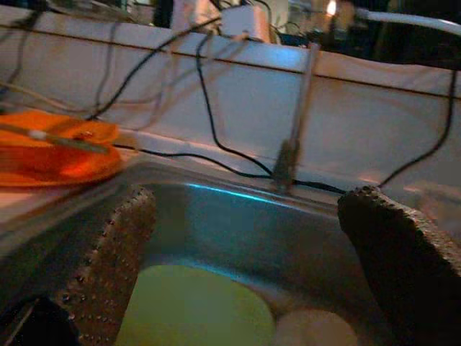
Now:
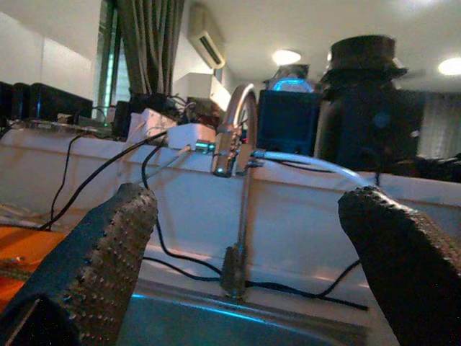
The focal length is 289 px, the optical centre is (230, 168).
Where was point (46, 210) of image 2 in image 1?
[91, 104]
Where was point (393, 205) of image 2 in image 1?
on the gripper
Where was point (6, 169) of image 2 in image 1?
[45, 59]
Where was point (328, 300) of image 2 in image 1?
hidden
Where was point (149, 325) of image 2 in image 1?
[204, 211]
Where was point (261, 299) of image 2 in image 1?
[311, 195]
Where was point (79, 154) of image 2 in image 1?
[122, 43]
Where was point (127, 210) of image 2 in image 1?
on the gripper
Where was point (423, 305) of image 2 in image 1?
on the gripper
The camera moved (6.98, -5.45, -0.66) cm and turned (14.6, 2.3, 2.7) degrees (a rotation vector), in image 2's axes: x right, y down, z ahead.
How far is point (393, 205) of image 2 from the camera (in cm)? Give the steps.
Match in image 1: it moves with the camera, so can't triangulate
Depth by eye ≈ 8.1 cm
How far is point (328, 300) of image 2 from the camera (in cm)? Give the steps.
Match in image 1: hidden, so can't triangulate
Depth by eye ≈ 48.2 cm
